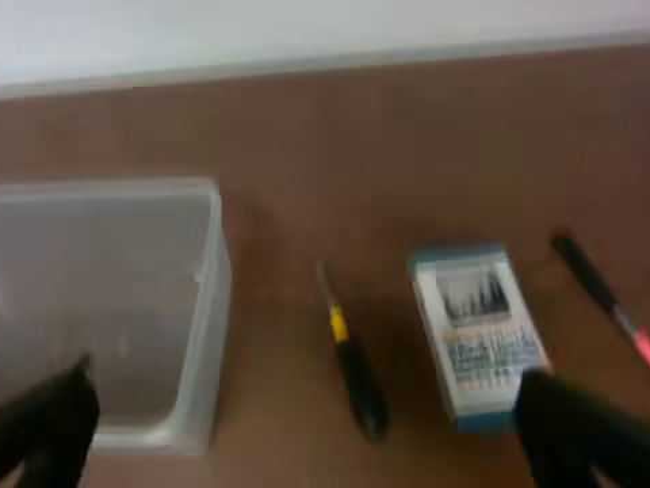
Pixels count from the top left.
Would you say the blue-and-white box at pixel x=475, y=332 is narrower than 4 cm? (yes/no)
No
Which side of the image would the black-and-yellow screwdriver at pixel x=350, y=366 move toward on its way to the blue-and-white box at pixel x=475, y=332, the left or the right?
Right
